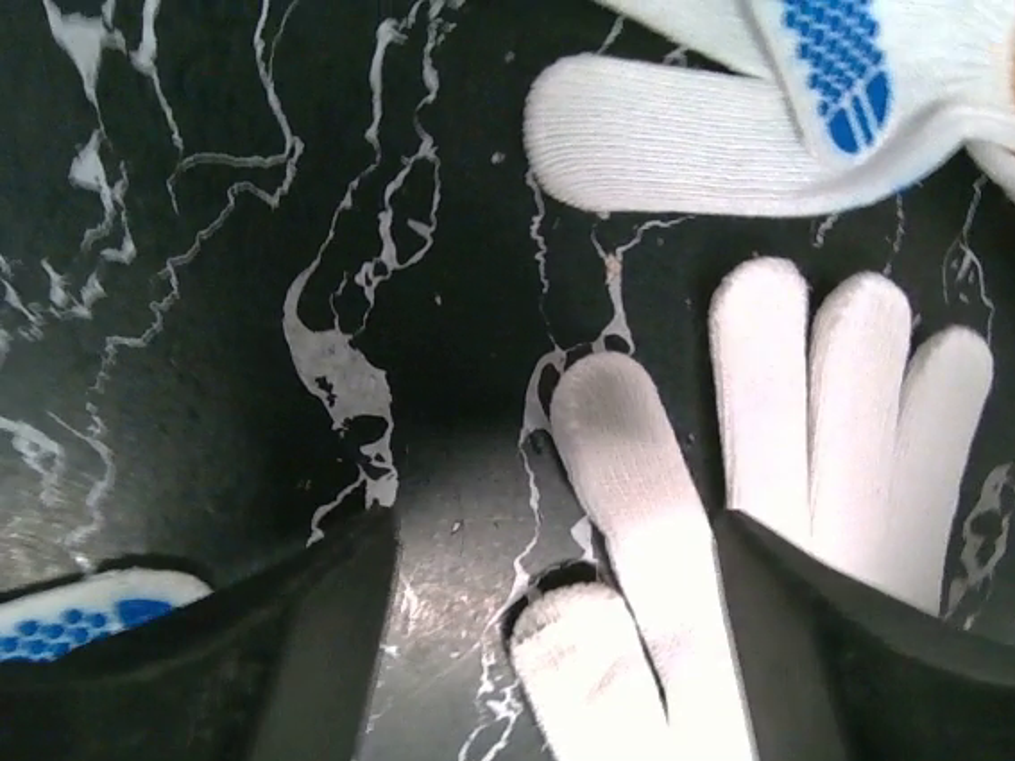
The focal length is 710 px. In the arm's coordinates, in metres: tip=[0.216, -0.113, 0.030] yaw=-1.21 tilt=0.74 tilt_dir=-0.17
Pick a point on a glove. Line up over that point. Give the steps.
Glove: at (852, 97)
Where the gripper would land: (519, 493)
Error right in the image ≈ 0.077 m
Error up in the image ≈ 0.092 m
Image right, in the arm's axes = (cos(yaw), sin(yaw)) = (cos(-1.21), sin(-1.21)) = (0.353, -0.936)
Image up, in the arm's axes = (-sin(yaw), cos(yaw)) = (0.936, 0.353)
Move = error right · image right + error up · image up = 0.077 · (0.353, -0.936) + 0.092 · (0.936, 0.353) = (0.113, -0.040) m
New position = tip + move = (0.216, -0.113) + (0.113, -0.040) = (0.329, -0.153) m
Distance to move = √(0.113² + (-0.040)²) = 0.120 m
Already lined up (within 0.02 m)? 0.120 ≥ 0.02, so no
